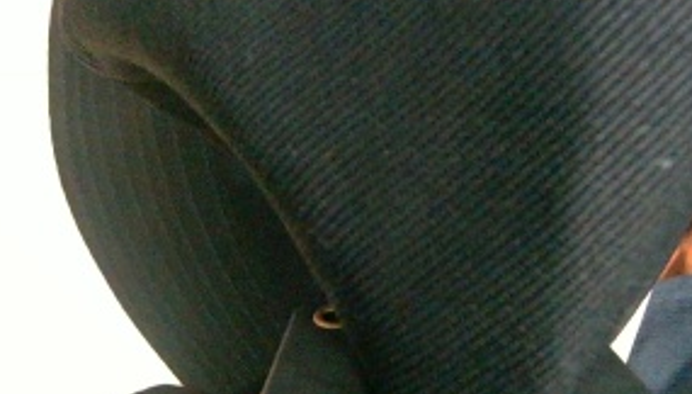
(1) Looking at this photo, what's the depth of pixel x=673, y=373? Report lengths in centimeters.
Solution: Roughly 39 cm.
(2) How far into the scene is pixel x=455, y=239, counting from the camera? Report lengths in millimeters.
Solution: The camera is 59 mm from pixel x=455, y=239.
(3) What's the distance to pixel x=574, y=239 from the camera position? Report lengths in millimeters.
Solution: Approximately 55 mm.
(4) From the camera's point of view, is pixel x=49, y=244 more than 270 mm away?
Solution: Yes.
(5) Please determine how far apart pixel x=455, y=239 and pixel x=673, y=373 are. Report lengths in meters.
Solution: roughly 0.43 m
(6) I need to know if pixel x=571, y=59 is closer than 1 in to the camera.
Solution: No.
